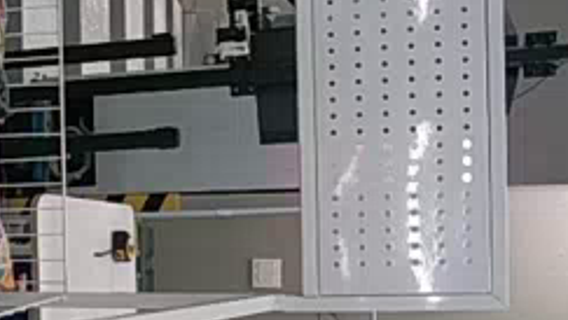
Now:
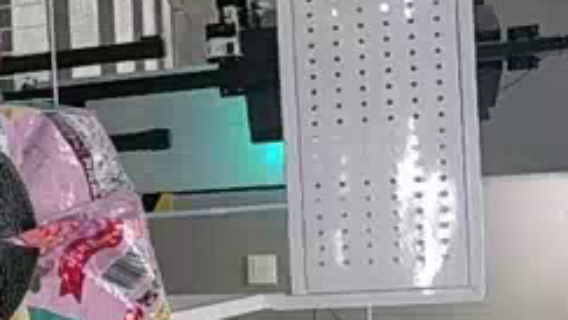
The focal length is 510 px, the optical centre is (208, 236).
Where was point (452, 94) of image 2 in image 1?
[478, 103]
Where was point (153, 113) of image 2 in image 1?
[162, 110]
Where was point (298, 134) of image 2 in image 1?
[314, 137]
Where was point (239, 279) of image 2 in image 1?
[243, 282]
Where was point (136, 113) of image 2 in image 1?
[145, 110]
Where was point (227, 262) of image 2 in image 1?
[233, 265]
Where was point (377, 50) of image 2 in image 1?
[401, 56]
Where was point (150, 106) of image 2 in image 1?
[160, 103]
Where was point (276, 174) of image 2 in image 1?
[287, 176]
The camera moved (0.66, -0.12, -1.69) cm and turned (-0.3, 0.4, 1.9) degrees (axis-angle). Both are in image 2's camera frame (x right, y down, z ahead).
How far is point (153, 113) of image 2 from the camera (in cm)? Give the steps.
Same point in image 1: (162, 110)
Lens distortion: small
With the camera's turn undone = (162, 110) rotated by (0.3, -0.4, -1.9) degrees = (154, 109)
Shift in y = 109 - 113 = -4 px, too small to triangulate
Depth ≈ 223.2 cm
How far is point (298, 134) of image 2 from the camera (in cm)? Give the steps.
Same point in image 1: (314, 137)
Lens distortion: small
With the camera's turn undone = (314, 137) rotated by (0.3, -0.4, -1.9) degrees = (307, 131)
Shift in x = 307 - 298 = 9 px, too small to triangulate
Depth ≈ 52.0 cm
